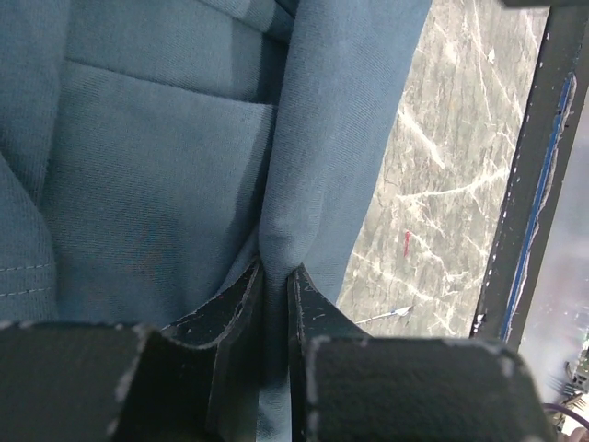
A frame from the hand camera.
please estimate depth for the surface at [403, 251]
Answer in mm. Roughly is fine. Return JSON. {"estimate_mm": 226}
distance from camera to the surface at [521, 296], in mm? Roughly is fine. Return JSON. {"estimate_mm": 367}
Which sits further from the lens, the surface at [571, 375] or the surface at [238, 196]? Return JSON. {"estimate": "surface at [571, 375]"}
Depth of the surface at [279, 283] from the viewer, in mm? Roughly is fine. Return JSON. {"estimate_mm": 127}
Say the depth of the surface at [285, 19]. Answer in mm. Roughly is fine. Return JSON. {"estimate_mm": 123}
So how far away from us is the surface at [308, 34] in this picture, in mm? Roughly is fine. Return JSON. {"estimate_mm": 118}
